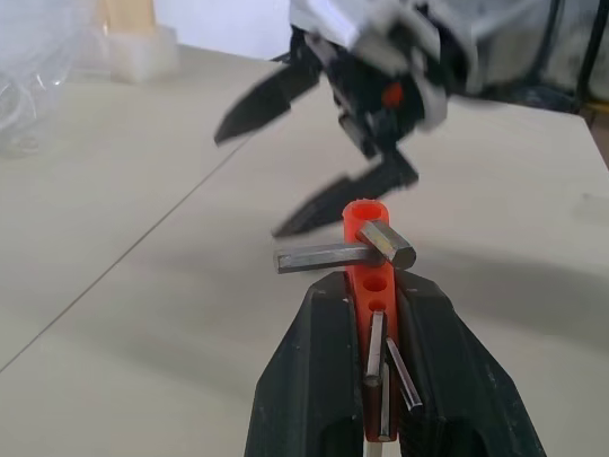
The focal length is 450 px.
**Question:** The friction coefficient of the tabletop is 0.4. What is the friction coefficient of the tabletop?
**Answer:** The tabletop's friction coefficient is 0.4.

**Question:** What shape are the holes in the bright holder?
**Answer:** Round

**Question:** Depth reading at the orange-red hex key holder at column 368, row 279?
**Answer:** Approx. 8.5 centimeters

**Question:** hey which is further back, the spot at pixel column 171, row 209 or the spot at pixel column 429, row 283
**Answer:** The spot at pixel column 171, row 209

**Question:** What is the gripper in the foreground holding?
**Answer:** An orange-red hex key holder

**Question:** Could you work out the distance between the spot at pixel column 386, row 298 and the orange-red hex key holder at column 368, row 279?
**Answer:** Approx. 0.6 centimeters

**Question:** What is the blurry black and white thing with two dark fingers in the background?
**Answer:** It is another robot gripper.

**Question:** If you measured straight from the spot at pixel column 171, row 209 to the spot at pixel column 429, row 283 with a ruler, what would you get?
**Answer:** Approx. 32.0 centimeters

